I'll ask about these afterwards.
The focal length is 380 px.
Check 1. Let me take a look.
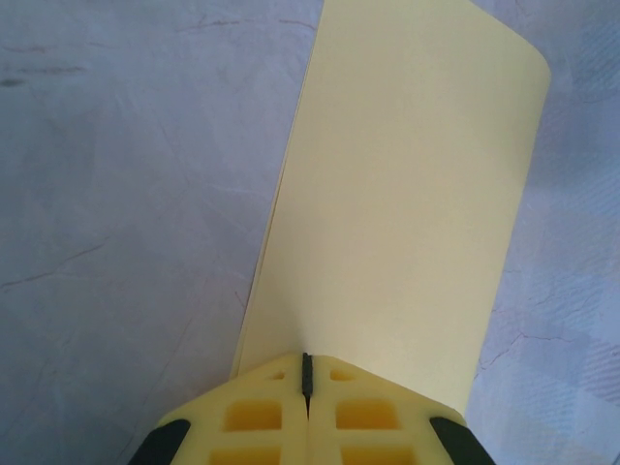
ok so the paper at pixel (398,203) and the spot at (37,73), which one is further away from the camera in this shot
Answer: paper at pixel (398,203)
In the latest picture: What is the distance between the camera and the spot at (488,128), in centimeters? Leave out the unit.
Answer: 12.6
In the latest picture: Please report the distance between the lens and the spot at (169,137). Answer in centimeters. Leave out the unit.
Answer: 6.4
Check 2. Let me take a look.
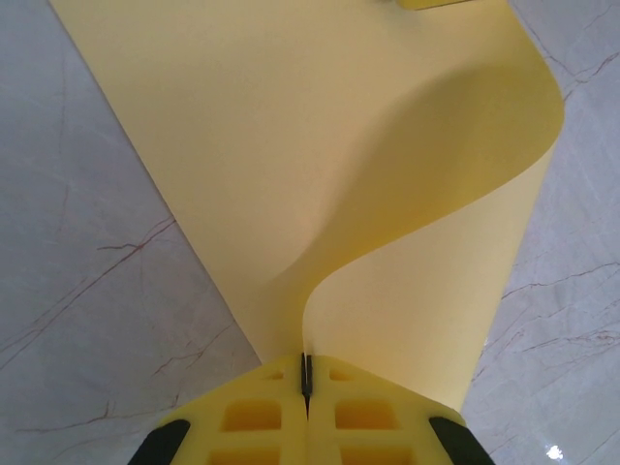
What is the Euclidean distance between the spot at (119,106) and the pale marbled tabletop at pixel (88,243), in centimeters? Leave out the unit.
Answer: 2.8
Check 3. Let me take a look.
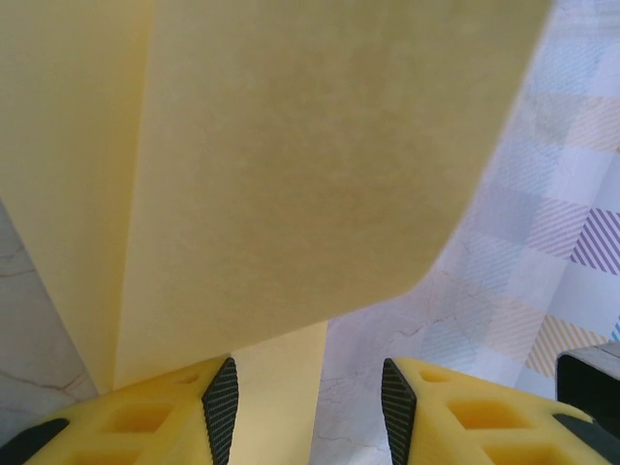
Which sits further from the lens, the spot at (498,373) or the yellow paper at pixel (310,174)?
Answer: spot at (498,373)
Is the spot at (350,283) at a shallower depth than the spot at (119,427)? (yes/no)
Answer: No.
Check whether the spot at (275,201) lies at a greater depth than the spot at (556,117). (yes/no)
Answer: No.
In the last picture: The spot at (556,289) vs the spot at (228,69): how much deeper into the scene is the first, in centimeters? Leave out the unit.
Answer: 44.4
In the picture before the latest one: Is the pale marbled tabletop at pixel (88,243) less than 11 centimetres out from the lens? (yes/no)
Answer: Yes.
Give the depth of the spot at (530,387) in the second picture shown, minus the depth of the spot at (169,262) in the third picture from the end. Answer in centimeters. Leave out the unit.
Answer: 6.7
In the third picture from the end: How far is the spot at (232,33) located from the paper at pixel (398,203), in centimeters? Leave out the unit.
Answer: 6.0
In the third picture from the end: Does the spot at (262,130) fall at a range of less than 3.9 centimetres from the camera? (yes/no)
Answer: No.
